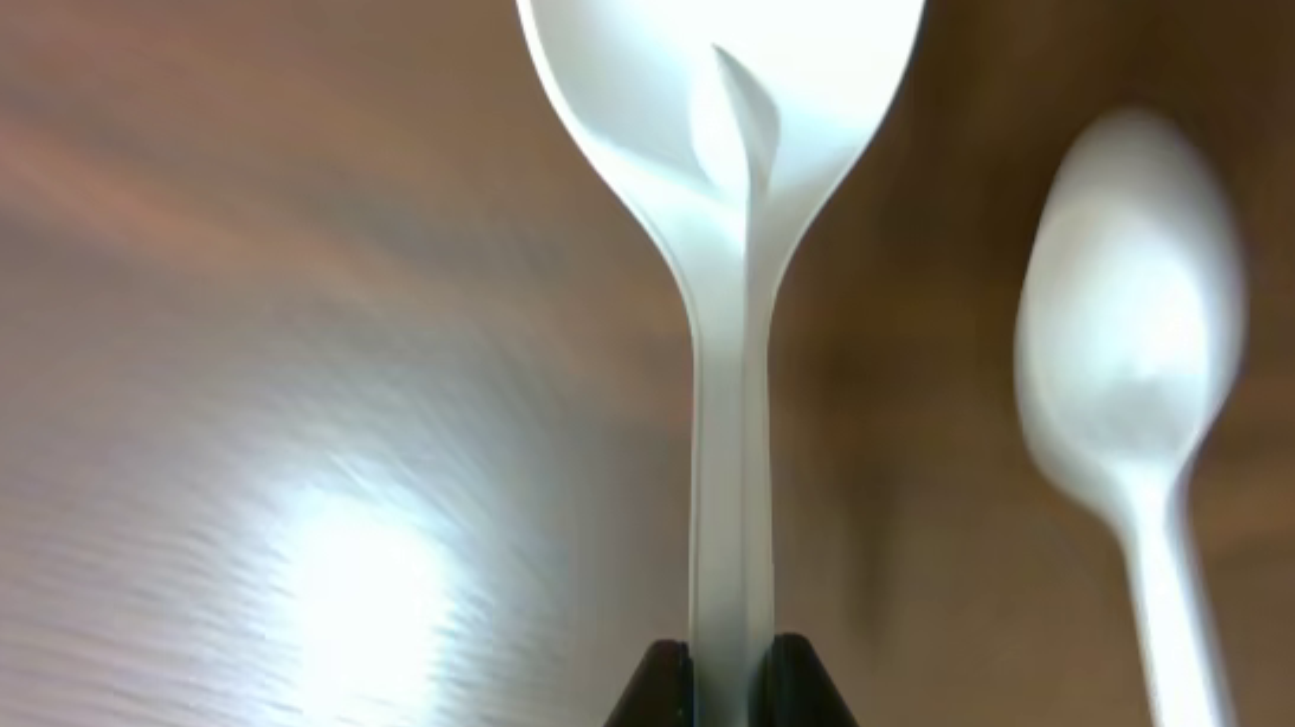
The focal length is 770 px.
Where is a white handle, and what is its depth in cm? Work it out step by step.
Location: (1189, 718)
Opposite edges: (1150, 681), (1219, 667)
Span in the image = sqrt((1219 - 1150)^2 + (681 - 667)^2) = 70 px
Physical span: about 1.5 cm
Depth = focal length * physical span / span in the image = 770 * 1.5 / 70 = 16.5 cm
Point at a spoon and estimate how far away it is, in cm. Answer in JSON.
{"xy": [1128, 335], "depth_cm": 13.5}
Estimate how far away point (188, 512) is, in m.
0.146
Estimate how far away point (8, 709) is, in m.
0.155
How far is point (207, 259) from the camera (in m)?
0.136
